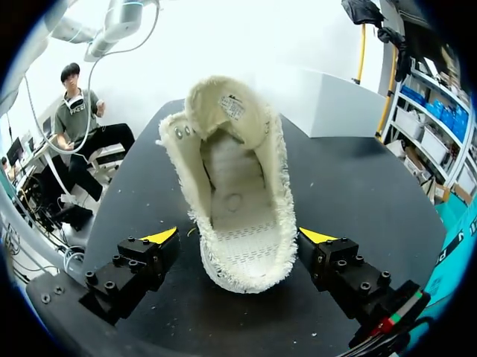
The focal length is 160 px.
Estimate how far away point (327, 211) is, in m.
0.167
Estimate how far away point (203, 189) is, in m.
0.150
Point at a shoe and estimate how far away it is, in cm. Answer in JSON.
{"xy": [246, 253], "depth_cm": 12.2}
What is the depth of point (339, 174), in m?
0.218
